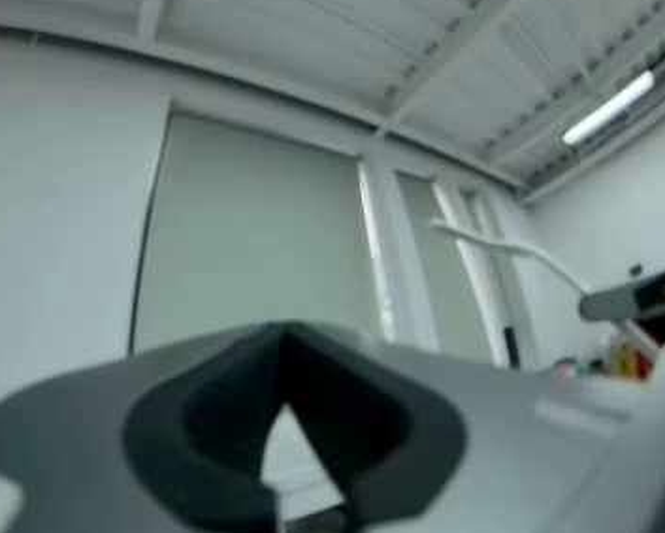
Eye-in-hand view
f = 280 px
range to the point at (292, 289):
1.57 metres.
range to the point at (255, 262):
1.48 metres.
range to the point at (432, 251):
2.43 metres.
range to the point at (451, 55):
1.55 metres.
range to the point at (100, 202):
0.94 metres.
